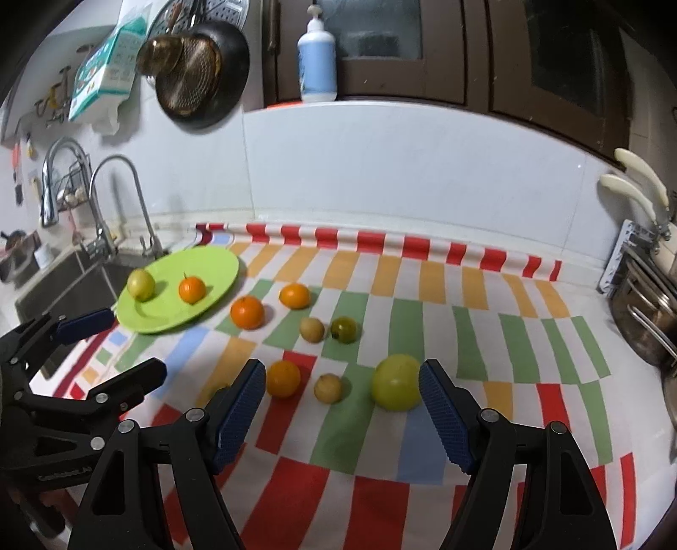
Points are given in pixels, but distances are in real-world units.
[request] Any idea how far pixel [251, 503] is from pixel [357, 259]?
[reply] About 36.2 cm.
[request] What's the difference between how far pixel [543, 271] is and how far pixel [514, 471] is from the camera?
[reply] Estimated 21.6 cm.
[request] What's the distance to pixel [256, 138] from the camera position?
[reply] Somewhere near 37.6 cm.
